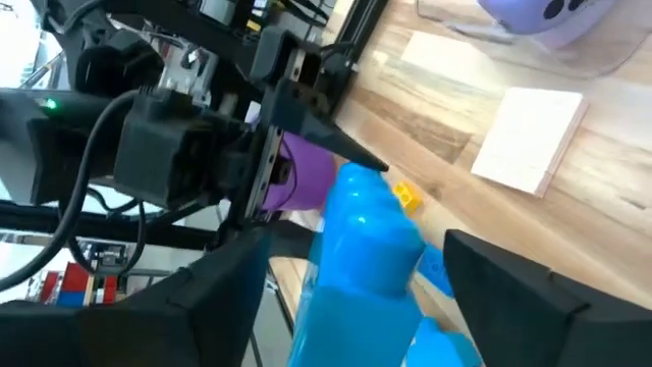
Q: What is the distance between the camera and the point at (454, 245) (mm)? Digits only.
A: 97
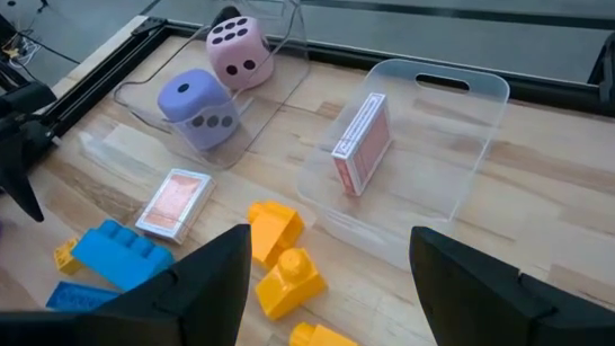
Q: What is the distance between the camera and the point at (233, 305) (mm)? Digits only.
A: 86
